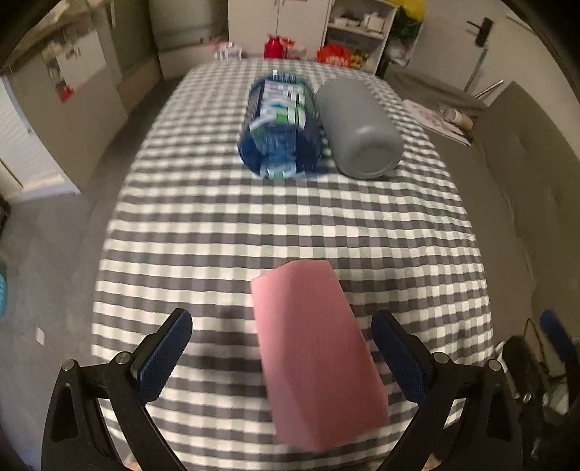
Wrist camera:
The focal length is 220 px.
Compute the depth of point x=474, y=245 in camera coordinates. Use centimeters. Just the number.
18.6
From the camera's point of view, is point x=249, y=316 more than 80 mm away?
Yes.
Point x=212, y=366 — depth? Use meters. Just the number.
0.133
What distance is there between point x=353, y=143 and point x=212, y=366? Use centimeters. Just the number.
20.0
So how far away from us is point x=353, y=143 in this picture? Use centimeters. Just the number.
16.1
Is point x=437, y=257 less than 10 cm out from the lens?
No.
